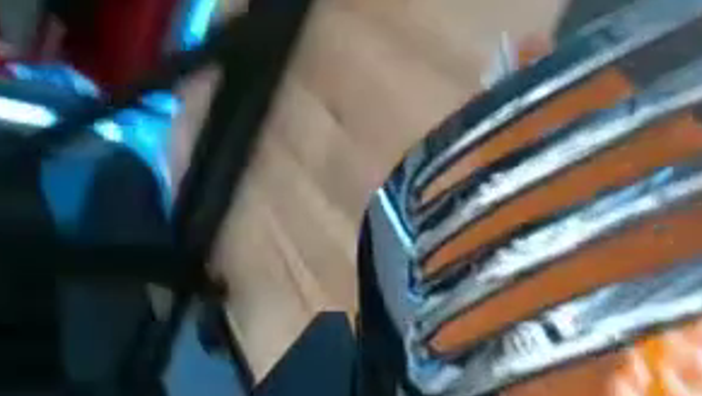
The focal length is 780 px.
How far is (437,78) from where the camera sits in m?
0.438

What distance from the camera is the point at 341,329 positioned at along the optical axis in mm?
99

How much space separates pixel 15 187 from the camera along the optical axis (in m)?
0.588

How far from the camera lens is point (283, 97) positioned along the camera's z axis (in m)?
0.587

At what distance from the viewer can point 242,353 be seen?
1.876 ft

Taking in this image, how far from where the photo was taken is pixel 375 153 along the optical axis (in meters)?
0.474

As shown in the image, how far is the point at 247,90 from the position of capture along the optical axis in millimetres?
594
